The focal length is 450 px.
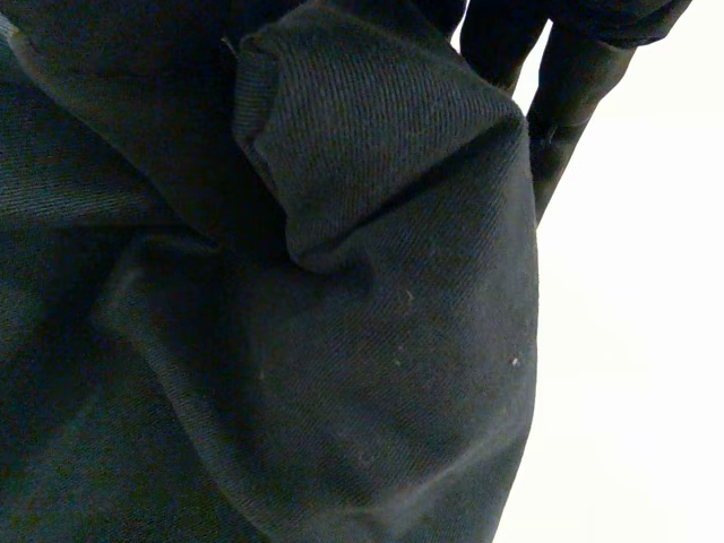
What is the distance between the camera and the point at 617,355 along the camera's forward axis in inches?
18.10

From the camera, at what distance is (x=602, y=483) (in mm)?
405

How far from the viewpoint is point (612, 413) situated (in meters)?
0.433

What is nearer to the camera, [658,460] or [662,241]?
[658,460]

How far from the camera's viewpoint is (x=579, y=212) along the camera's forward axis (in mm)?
541

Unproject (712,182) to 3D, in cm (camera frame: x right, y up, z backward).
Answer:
(45.4, 10.9, -56.6)

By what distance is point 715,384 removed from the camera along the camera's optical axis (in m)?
0.448

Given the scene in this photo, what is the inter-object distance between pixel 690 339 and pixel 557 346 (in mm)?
146

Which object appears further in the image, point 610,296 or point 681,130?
point 681,130

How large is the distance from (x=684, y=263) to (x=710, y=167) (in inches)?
6.43

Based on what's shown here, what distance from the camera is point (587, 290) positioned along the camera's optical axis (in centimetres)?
49.3

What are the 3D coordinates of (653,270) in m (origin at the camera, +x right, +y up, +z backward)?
(0.338, -0.004, -0.506)

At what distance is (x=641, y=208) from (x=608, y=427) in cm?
27.8

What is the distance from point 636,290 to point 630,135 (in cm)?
23.9

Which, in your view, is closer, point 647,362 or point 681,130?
point 647,362

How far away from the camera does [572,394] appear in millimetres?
441

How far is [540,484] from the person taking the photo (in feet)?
1.324
